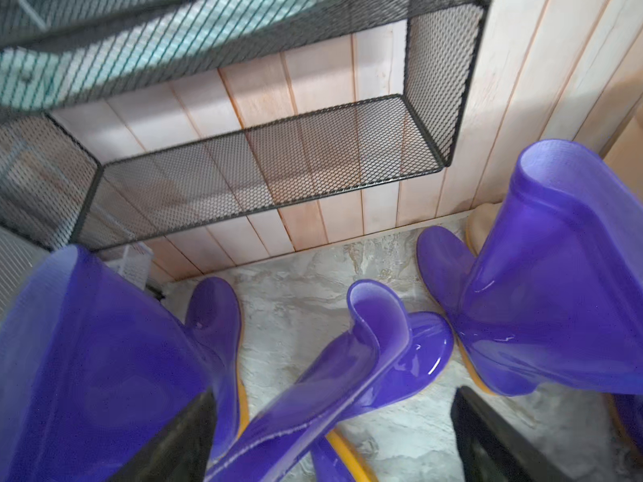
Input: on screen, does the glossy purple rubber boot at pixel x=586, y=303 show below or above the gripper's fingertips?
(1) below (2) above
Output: (2) above
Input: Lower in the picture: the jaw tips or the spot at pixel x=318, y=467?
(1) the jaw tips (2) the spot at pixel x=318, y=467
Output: (2) the spot at pixel x=318, y=467
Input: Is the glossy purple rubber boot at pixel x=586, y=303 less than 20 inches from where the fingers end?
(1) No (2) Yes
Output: (2) Yes
